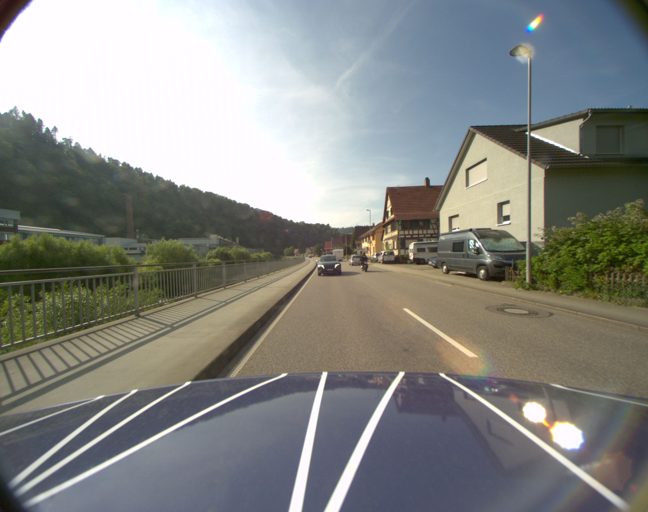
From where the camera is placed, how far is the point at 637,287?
5202 millimetres

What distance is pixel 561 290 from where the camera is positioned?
6908mm

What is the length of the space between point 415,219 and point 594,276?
78.7 ft

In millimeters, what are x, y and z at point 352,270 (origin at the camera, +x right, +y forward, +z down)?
(2778, 22935, 1225)

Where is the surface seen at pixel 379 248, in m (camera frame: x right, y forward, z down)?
(10.22, 43.31, -1.96)

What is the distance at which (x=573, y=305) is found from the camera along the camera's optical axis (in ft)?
20.2

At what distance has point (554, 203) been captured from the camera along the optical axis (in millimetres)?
10100

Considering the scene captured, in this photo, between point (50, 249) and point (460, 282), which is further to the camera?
point (50, 249)

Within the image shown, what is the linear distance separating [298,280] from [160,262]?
4801 centimetres

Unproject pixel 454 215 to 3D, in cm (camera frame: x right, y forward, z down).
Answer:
(960, 1694, -318)

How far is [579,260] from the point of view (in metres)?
6.30

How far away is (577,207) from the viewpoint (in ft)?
33.2

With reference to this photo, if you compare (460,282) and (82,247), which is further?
(82,247)

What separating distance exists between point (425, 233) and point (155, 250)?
56452mm

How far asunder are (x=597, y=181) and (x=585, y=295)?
7.74 meters

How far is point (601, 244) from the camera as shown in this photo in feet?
19.1

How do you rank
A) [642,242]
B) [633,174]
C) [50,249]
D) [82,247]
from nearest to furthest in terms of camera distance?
[642,242] < [633,174] < [50,249] < [82,247]

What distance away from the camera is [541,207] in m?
10.2

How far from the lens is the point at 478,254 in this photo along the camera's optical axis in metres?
10.5

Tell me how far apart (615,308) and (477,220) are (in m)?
9.99

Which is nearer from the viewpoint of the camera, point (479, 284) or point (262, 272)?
point (479, 284)

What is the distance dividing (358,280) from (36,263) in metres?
37.7

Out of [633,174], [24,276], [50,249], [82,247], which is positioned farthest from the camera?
[82,247]
